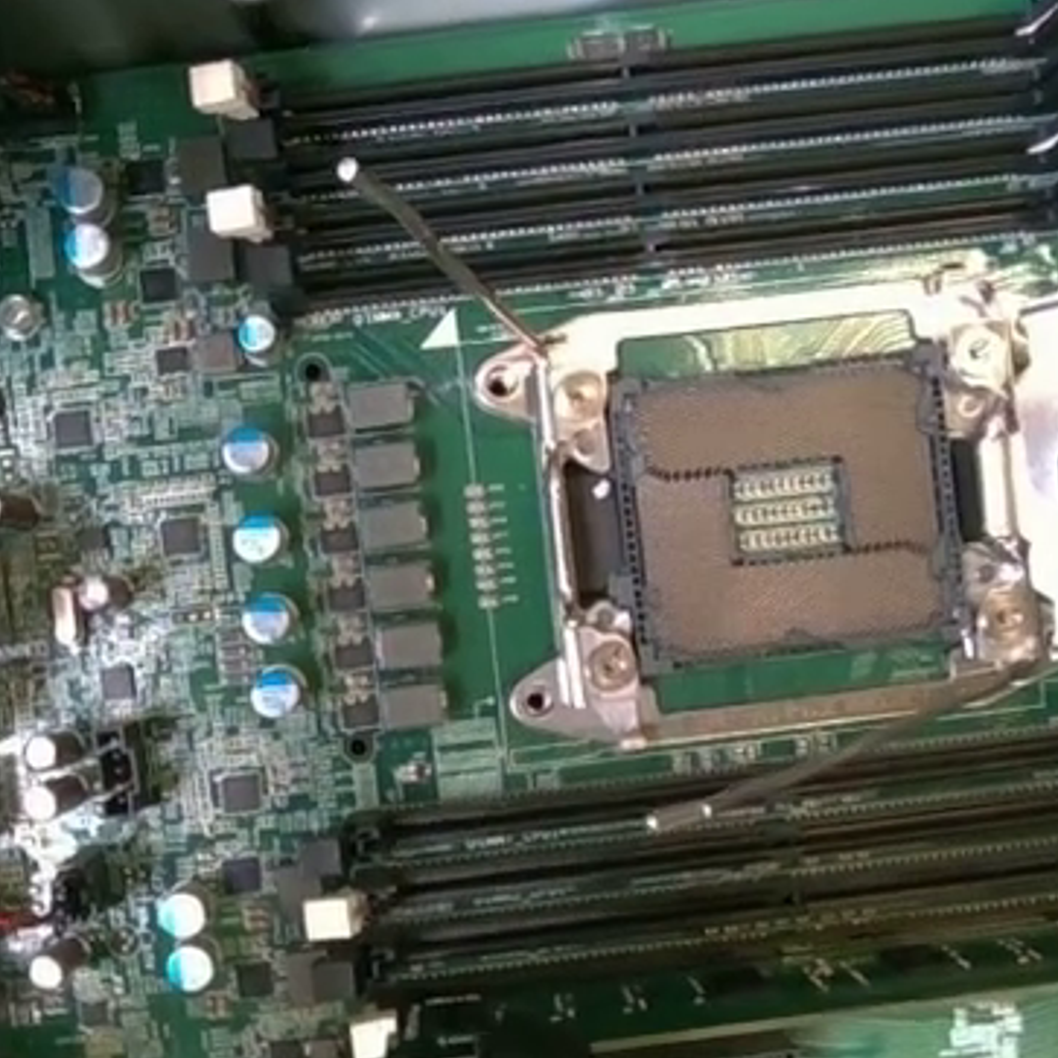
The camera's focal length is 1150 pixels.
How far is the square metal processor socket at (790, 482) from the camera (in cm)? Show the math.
Real size ≈ 7.7 cm
Opposite edges: (767, 291), (821, 725)
Size in the image = √((821 - 767)² + (725 - 291)²) = 437 px
Depth = focal length × real size / size in the image = 1150 × 7.7 / 437 = 20.3 cm
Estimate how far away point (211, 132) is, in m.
0.200
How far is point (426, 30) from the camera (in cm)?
20.1
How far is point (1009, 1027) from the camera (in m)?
0.205
